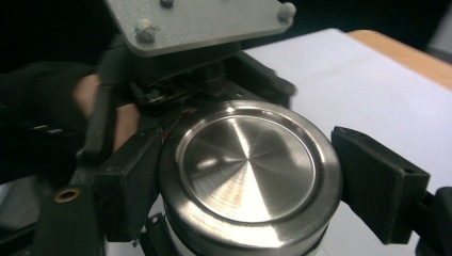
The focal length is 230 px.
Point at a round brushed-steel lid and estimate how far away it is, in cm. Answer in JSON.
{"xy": [249, 176], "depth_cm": 7.6}
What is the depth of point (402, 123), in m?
0.314
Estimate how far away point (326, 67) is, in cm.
42.7
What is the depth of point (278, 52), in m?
0.481
